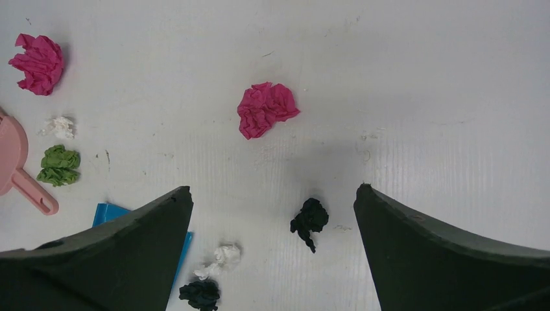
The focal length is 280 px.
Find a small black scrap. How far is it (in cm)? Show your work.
Location: (310, 220)
Opposite edges: (301, 238), (323, 208)
Size in the image = sqrt((323 - 301)**2 + (238 - 208)**2) = 37 px
Real size ~ 3.9 cm
Depth = focal length * real size / size in the image = 280 * 3.9 / 37 = 29.5 cm
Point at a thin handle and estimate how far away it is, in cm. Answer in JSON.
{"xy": [23, 181], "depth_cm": 37.3}
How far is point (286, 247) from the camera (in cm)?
29.6
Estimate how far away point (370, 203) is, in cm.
12.6
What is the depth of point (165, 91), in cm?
32.3
